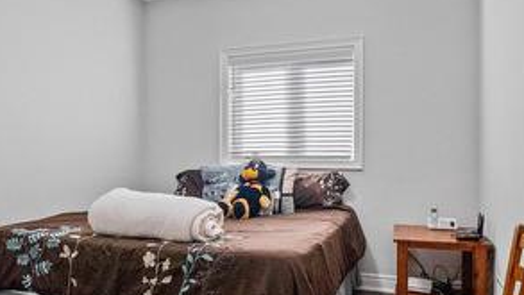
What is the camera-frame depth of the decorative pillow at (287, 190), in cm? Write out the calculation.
Edge pixels: (289, 168), (286, 214)
True size across the line of sight ≈ 35.9 cm
Size in pixels = √((289 − 286)² + (214 − 168)²) = 46 px
Focal length ≈ 440 px
Depth = focal length × true size / size in pixels = 440 × 35.9 / 46 = 343.4 cm
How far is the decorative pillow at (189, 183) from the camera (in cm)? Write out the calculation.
Edge pixels: (175, 183), (203, 183)
True size across the line of sight ≈ 23.7 cm
Size in pixels = 203 − 175 = 28 px
Depth = focal length × true size / size in pixels = 440 × 23.7 / 28 = 372.4 cm
